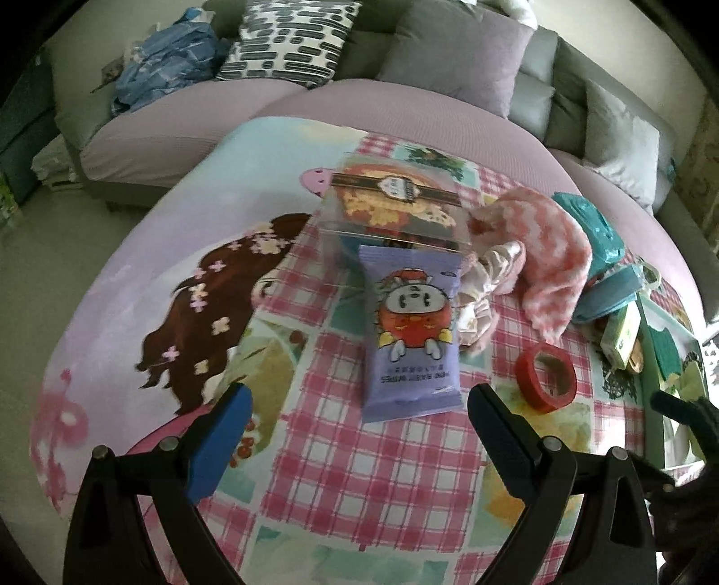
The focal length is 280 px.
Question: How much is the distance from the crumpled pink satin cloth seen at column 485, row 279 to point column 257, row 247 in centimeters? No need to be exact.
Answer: 17

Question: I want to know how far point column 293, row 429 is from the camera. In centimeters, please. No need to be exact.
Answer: 14

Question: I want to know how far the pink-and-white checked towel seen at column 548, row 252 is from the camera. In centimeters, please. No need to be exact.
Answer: 16

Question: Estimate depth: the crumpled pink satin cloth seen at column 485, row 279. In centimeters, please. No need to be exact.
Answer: 16

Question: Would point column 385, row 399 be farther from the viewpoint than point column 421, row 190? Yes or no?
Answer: no

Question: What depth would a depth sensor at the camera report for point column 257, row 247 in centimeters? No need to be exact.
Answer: 21

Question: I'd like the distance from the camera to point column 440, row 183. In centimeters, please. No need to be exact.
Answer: 19

